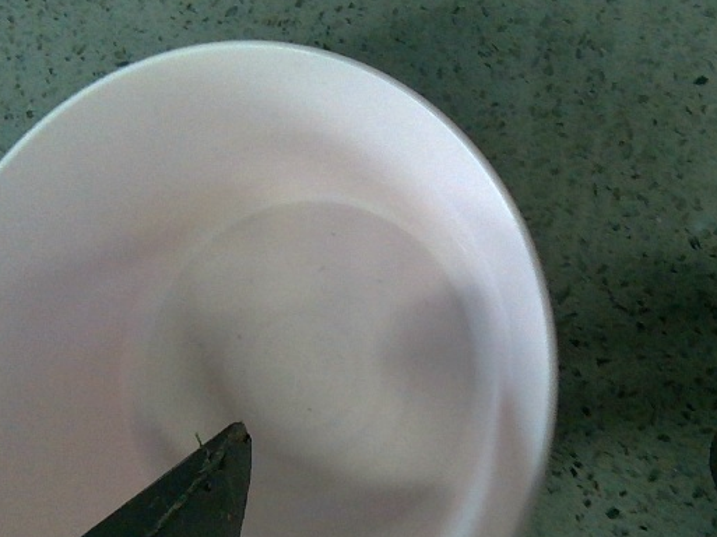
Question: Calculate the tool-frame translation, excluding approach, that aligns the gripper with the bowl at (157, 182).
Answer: left 2.8 inches, up 1.3 inches

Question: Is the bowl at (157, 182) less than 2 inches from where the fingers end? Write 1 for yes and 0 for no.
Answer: 0

